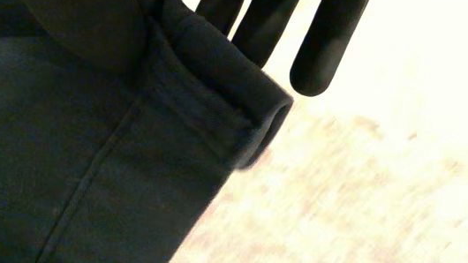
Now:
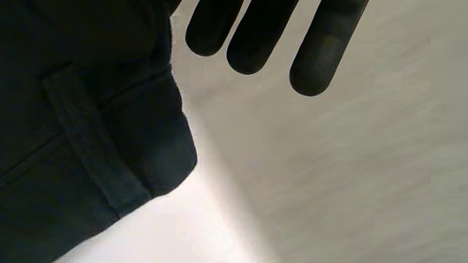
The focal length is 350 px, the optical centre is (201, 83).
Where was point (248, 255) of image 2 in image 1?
out of view
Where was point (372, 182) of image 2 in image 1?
out of view
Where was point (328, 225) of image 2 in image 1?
out of view
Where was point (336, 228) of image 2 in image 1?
out of view
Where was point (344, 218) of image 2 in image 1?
out of view
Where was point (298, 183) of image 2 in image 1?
out of view
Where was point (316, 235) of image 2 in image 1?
out of view
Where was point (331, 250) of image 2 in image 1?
out of view
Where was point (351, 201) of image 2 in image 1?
out of view
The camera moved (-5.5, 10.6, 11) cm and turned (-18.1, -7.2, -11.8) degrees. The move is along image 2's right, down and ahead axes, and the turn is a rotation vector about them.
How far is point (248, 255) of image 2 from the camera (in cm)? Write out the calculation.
Same point in image 1: out of view, so can't triangulate
Depth ~ 61.7 cm
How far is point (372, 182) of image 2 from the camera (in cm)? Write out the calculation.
Same point in image 1: out of view, so can't triangulate
Depth ~ 55.6 cm
